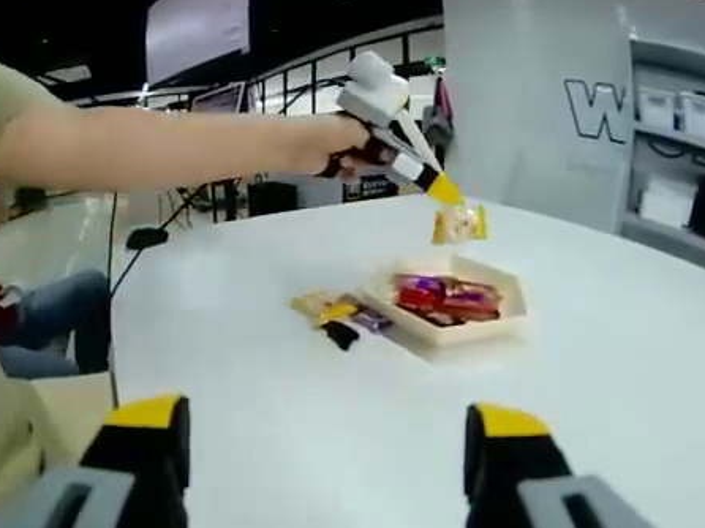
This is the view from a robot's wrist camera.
How far away does the beige hexagonal tray seen at x=498, y=324 sit from the point where this was shot? Use a full sentence.
Along the camera's viewing axis, the beige hexagonal tray seen at x=498, y=324 is 325 millimetres out.

How far away does the surface at x=560, y=185 sit from the point where this was shot? Use a full sentence.
Along the camera's viewing axis, the surface at x=560, y=185 is 2056 millimetres out.

How far away does the candy seen at x=459, y=225 sit from the point where this was shot? Use a full sentence.
Along the camera's viewing axis, the candy seen at x=459, y=225 is 381 millimetres out.

How far away does the surface at x=389, y=342 sit from the point where this was shot? Use a full sentence.
Along the camera's viewing axis, the surface at x=389, y=342 is 342 millimetres out.

How far away does the surface at x=554, y=195 sit from the point where this was shot? Use a full sentence.
Along the camera's viewing axis, the surface at x=554, y=195 is 2107 millimetres out.

How far away does the surface at x=432, y=250 sit from the point where this was shot? Use a full sentence.
Along the camera's viewing axis, the surface at x=432, y=250 is 619 millimetres out.

Compute the depth of the surface at x=269, y=296 in camera coordinates. Use a full sentence.
The surface at x=269, y=296 lies at roughly 425 millimetres from the camera.

Judging by depth only, is the surface at x=362, y=413 nearer to the viewer than the surface at x=457, y=473?
nope

